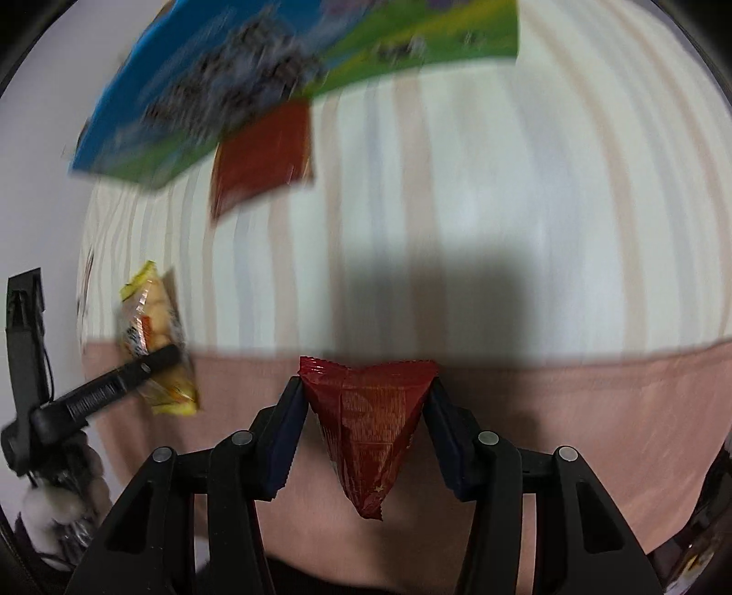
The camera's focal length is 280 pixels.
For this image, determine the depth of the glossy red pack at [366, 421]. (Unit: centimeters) 9.5 cm.
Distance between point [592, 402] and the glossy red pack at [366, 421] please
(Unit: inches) 4.0 in.
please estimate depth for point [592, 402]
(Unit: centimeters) 9.0 cm.
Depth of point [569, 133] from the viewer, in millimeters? 84 mm.
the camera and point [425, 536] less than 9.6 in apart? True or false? True.
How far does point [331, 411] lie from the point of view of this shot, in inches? 3.9 in.
